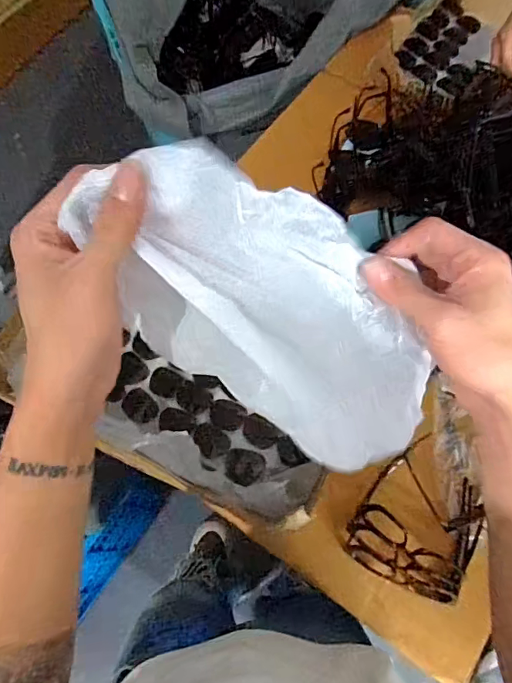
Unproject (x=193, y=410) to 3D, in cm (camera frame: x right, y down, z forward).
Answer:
(-8.5, 9.3, 64.4)

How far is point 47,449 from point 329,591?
0.47 m

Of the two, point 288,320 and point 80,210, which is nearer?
point 80,210

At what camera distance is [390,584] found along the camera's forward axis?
0.58 metres

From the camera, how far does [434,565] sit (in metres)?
0.55

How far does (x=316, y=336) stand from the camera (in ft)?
1.03

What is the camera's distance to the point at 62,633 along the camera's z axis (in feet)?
0.95

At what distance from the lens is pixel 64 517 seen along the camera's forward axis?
27.7 centimetres

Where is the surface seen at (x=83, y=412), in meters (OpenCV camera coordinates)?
(-0.100, 0.041, 0.276)

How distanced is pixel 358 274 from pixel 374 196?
0.50 metres

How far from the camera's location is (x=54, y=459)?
0.27 m

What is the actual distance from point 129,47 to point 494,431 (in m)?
1.00

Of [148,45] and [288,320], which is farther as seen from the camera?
[148,45]

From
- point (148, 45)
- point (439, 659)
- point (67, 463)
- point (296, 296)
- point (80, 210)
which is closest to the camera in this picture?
point (80, 210)

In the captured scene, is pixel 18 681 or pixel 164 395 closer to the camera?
pixel 18 681

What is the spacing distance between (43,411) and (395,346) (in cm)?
22.2

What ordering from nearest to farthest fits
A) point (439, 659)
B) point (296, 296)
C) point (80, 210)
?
point (80, 210)
point (296, 296)
point (439, 659)

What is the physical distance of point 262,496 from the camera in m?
0.59

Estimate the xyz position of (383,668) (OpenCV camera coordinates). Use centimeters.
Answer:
(12.6, 32.4, 47.3)

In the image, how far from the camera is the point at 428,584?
560mm

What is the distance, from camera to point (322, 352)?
320 mm

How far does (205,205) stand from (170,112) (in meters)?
0.79

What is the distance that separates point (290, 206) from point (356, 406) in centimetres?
15.2
